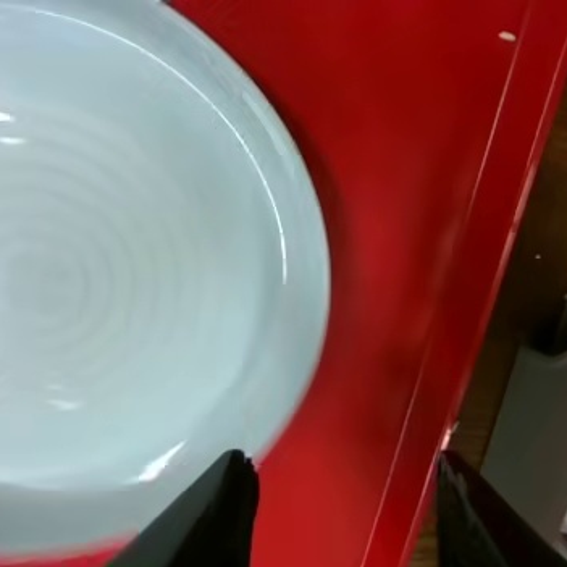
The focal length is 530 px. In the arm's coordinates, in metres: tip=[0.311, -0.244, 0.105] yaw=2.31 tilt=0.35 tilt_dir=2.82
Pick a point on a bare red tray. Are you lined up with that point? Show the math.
Bare red tray: at (412, 83)
Where the gripper would land: (253, 299)
Gap right in the image ≈ 0.061 m
Gap up in the image ≈ 0.079 m
Image right, in the arm's axes = (cos(yaw), sin(yaw)) = (cos(2.31), sin(2.31)) = (-0.674, 0.739)
Image up, in the arm's axes = (-sin(yaw), cos(yaw)) = (-0.739, -0.674)
Move = gap right × image right + gap up × image up = 0.061 × (-0.674, 0.739) + 0.079 × (-0.739, -0.674) = (-0.099, -0.008) m
New position = tip + move = (0.311, -0.244) + (-0.099, -0.008) = (0.212, -0.252) m
Distance to move = √((-0.099)² + (-0.008)²) = 0.099 m
Lined up (within 0.02 m)? 0.099 ≥ 0.02, so no
